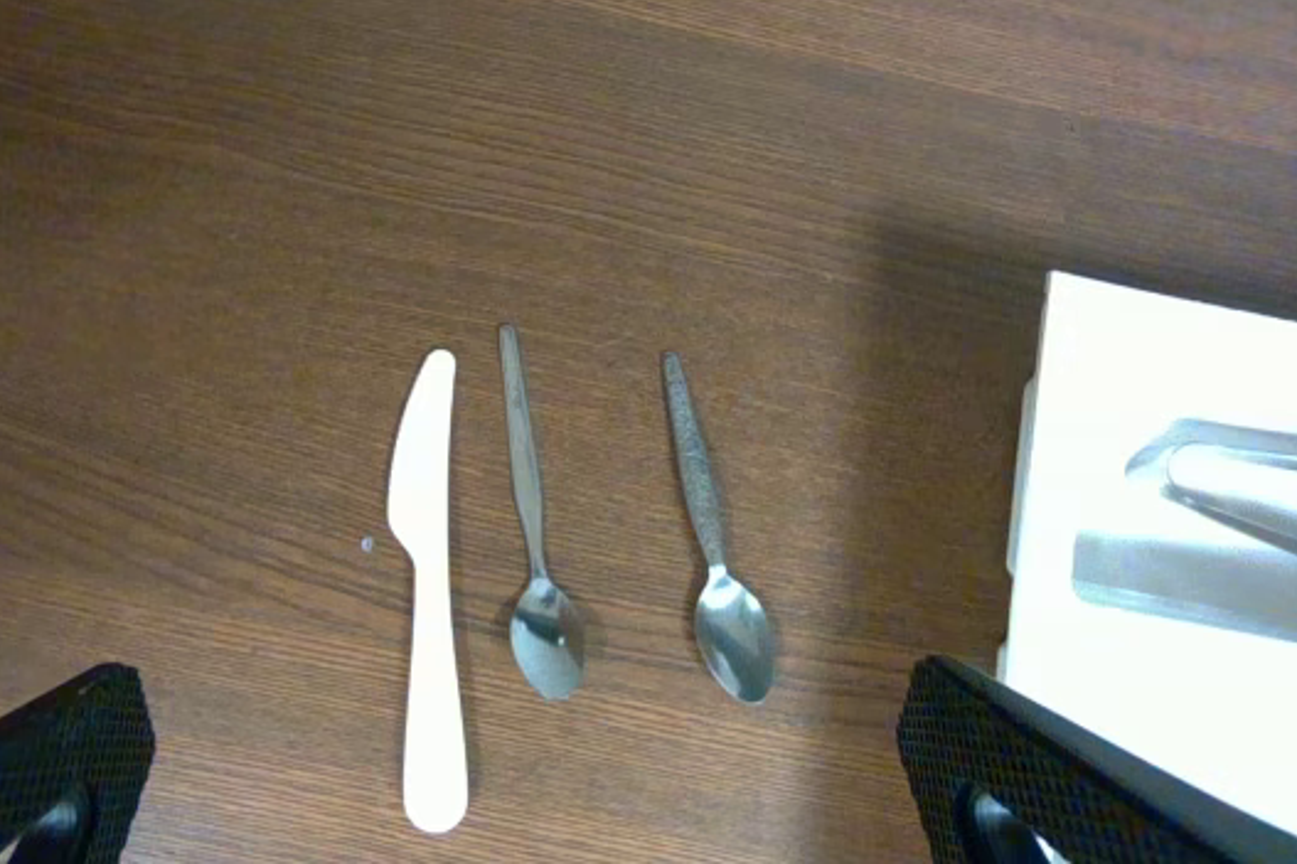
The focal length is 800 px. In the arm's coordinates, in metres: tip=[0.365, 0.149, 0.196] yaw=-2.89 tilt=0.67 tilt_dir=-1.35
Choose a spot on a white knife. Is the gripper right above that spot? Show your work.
White knife: at (417, 486)
Spot straight below the gripper: (516, 631)
Error right in the picture ~ -0.038 m
Error up in the picture ~ 0.053 m
Picture right, in the arm's axes = (cos(yaw), sin(yaw)) = (cos(-2.89), sin(-2.89)) = (-0.969, -0.249)
Picture up, in the arm's axes = (-sin(yaw), cos(yaw)) = (0.249, -0.969)
Move = error right * picture right + error up * picture up = -0.038 * (-0.969, -0.249) + 0.053 * (0.249, -0.969) = (0.050, -0.042) m
Goal = tip + move = (0.365, 0.149) + (0.050, -0.042) = (0.415, 0.107) m
Distance to move = sqrt(0.050**2 + (-0.042)**2) = 0.065 m
Lined up (within 0.02 m)? 0.065 >= 0.02, so no
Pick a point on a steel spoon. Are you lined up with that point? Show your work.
Steel spoon: at (734, 631)
Spot straight below the gripper: (516, 631)
Error right in the picture ~ 0.082 m
Error up in the picture ~ 0.001 m
Picture right, in the arm's axes = (cos(yaw), sin(yaw)) = (cos(-2.89), sin(-2.89)) = (-0.969, -0.249)
Picture up, in the arm's axes = (-sin(yaw), cos(yaw)) = (0.249, -0.969)
Move = error right * picture right + error up * picture up = 0.082 * (-0.969, -0.249) + 0.001 * (0.249, -0.969) = (-0.079, -0.021) m
Goal = tip + move = (0.365, 0.149) + (-0.079, -0.021) = (0.286, 0.128) m
Distance to move = sqrt((-0.079)**2 + (-0.021)**2) = 0.082 m
Lined up (within 0.02 m)? 0.082 >= 0.02, so no
